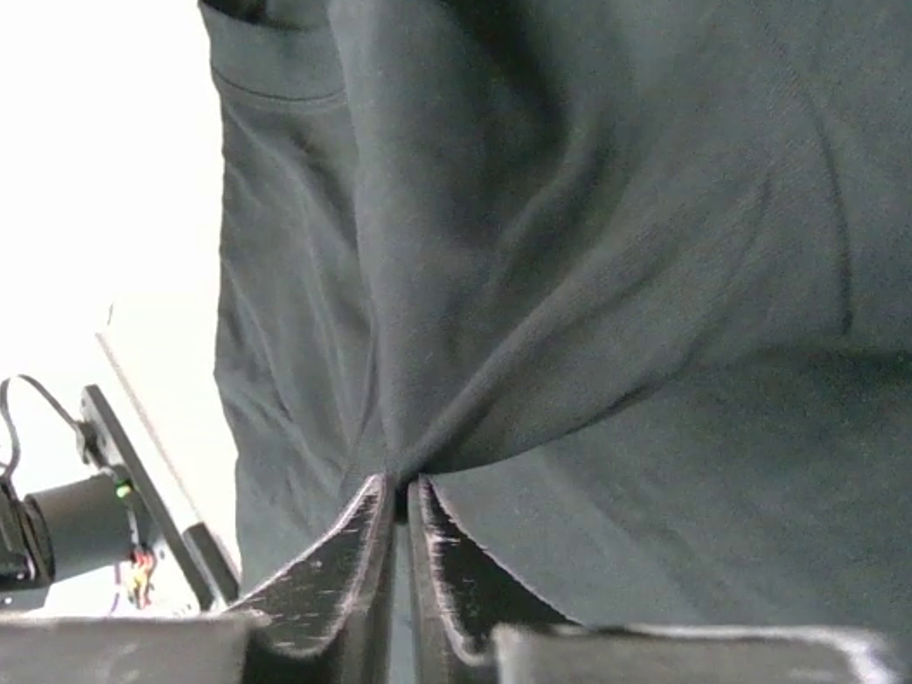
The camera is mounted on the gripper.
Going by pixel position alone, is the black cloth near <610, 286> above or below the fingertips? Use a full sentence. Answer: In the image, the black cloth near <610, 286> is above the fingertips.
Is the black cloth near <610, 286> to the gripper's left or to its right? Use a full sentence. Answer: With the gripper as reference, the black cloth near <610, 286> sits to the right.
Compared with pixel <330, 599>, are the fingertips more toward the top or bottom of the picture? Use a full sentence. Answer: The fingertips are nearer the top of the picture than pixel <330, 599>.
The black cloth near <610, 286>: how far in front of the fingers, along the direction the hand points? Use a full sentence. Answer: The forward distance from the fingertips along the gripper's axis to the black cloth near <610, 286> is 4.6cm.
